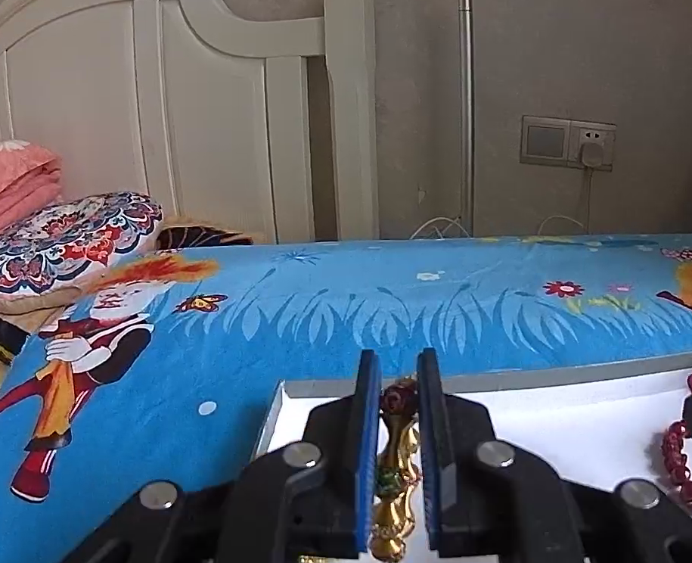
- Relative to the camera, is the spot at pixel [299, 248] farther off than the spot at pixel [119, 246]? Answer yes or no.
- no
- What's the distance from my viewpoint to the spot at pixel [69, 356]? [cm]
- about 33.5 cm
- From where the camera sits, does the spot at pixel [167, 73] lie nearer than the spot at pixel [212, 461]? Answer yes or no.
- no
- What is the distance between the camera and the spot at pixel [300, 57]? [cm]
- about 75.3 cm
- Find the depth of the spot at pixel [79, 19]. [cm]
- about 83.5 cm
